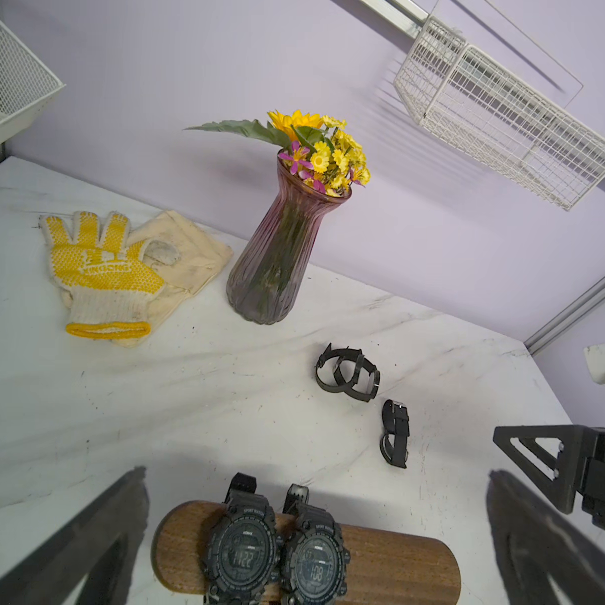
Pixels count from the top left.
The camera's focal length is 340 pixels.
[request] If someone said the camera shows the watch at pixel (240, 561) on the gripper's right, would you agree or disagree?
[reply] disagree
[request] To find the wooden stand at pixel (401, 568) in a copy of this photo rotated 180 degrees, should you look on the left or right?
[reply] left
